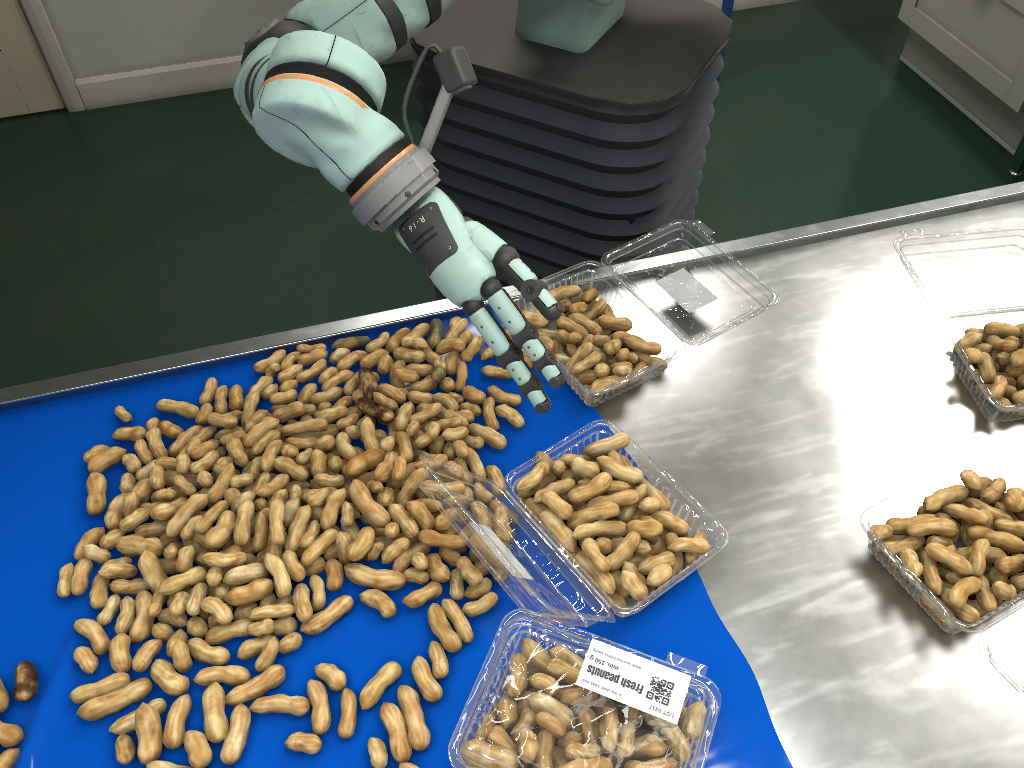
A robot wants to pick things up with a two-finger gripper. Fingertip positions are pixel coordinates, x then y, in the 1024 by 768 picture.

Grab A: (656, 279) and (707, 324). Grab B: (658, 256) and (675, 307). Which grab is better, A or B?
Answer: A

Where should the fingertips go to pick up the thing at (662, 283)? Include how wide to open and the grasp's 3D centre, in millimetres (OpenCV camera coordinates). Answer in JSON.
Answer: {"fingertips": [[654, 283], [699, 325]], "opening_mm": 81, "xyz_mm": [185, -90, 980]}

